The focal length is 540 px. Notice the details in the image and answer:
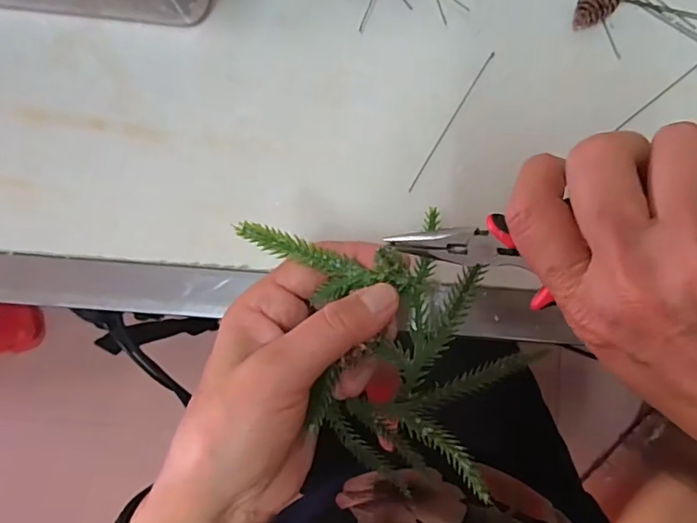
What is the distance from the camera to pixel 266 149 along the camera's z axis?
0.33 metres

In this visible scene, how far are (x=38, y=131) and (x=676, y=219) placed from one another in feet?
1.17

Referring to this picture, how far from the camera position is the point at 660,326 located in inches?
6.03

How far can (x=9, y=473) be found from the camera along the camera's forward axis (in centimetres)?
163.6

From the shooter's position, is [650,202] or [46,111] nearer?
[650,202]

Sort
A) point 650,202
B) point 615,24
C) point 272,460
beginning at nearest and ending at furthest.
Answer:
1. point 650,202
2. point 272,460
3. point 615,24

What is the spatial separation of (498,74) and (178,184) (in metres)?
0.20

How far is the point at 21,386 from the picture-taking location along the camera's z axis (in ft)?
4.94

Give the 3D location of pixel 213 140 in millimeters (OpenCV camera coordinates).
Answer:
(-79, -72, 336)

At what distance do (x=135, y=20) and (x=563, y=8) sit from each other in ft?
0.84

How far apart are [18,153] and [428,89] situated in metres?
0.25

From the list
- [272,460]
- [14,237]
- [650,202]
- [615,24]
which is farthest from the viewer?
[14,237]

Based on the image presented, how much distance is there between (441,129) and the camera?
12.60 inches

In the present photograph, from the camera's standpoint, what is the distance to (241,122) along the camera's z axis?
33.6cm

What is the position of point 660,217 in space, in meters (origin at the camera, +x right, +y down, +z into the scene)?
(0.097, -0.014, 0.155)

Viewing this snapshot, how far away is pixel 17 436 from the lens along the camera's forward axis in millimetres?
1582

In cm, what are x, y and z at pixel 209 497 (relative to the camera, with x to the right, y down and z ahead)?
(-5.1, 8.9, 21.0)

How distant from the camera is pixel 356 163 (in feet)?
1.07

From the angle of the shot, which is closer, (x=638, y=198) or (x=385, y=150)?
(x=638, y=198)

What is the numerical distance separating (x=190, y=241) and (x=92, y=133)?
87 mm

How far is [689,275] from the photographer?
14.4cm

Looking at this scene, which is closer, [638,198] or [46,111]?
[638,198]

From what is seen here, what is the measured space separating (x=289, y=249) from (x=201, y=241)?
3.99 inches
